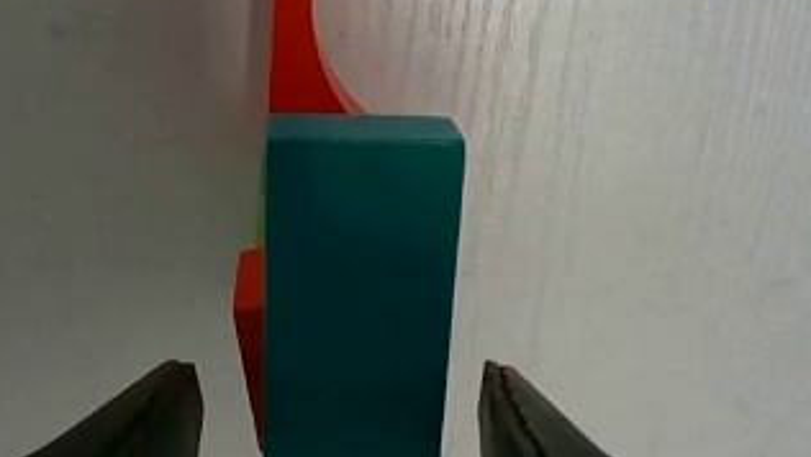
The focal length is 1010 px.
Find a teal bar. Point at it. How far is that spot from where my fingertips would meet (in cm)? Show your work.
Where the fingertips would meet: at (337, 384), depth ≈ 14.9 cm
Teal bar: at (365, 193), depth ≈ 12.7 cm
Forward = object depth - fingertip depth = 12.7 - 14.9 = -2.2 cm
Right of the fingertips ≈ 0.4 cm
Down from the fingertips ≈ -2.6 cm
Straight-line distance = sqrt(forward^2 + right^2 + down^2) = sqrt((-2.2)^2 + 0.4^2 + (-2.6)^2) = 3.4 cm
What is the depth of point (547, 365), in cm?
23.9
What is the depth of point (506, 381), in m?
0.137
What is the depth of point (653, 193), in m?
0.224
